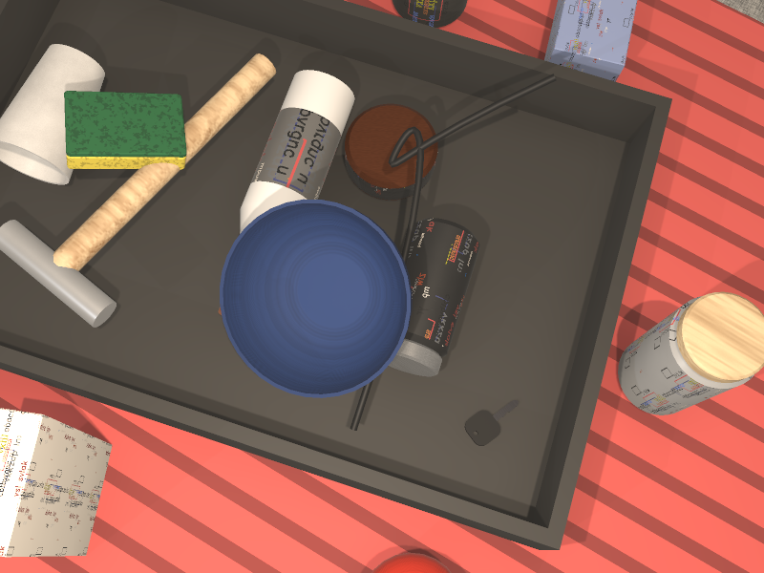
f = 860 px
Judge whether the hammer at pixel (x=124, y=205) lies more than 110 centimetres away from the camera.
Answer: No.
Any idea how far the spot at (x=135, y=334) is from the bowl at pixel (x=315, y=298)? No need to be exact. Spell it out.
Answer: Seventeen centimetres.
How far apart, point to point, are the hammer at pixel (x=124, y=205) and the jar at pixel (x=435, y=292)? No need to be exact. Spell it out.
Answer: Twenty-seven centimetres.
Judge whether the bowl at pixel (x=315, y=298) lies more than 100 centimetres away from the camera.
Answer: No.
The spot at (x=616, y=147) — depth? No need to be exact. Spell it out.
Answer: Eighty-two centimetres.
